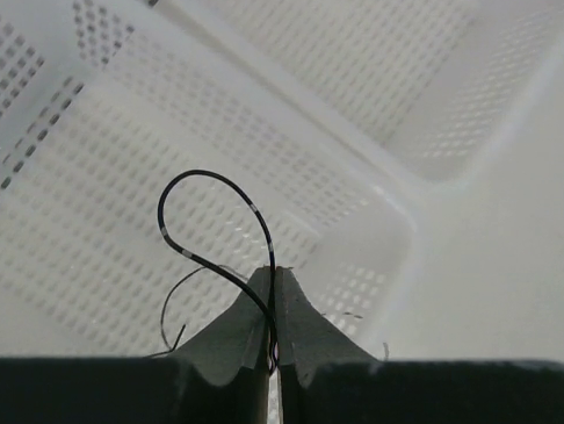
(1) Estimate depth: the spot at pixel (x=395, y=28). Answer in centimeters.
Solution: 44.2 centimeters
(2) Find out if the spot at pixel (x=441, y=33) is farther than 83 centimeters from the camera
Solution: Nope
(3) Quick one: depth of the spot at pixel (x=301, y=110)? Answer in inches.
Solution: 12.4 inches
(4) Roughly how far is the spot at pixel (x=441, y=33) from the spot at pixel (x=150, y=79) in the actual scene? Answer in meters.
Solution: 0.285 meters
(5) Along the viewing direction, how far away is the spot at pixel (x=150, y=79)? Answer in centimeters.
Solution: 35.5 centimeters
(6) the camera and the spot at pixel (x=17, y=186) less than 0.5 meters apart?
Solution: Yep
